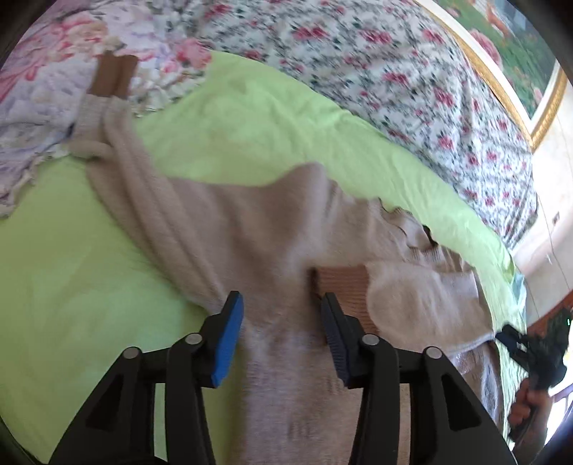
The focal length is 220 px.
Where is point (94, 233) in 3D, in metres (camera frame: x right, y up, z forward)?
(-0.153, 0.005, 0.132)

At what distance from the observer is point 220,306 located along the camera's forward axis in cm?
13.1

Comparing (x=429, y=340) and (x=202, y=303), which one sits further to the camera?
(x=429, y=340)

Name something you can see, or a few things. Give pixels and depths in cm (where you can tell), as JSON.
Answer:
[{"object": "heaped floral quilt", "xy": [394, 72], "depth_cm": 27.2}, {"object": "floral bedspread", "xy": [412, 72], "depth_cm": 25.8}, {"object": "beige sweater", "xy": [272, 222], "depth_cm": 18.4}, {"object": "green sheet", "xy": [90, 286]}]

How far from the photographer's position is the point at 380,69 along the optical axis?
0.899 feet

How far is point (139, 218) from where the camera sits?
5.26 inches

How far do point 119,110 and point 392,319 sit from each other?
40.8cm

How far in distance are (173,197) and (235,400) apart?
152 millimetres

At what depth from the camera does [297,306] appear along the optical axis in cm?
16.3

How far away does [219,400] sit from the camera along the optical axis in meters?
0.108

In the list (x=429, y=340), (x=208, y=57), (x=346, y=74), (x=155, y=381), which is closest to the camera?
(x=155, y=381)

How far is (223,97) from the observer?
278 mm

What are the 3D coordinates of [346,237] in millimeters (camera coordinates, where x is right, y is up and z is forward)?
(70, 2, 234)

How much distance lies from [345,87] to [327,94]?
0.119ft

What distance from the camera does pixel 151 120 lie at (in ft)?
0.785

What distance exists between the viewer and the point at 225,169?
23.5 centimetres

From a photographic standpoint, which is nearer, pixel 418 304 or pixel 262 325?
pixel 262 325

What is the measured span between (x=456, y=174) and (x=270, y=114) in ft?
1.408
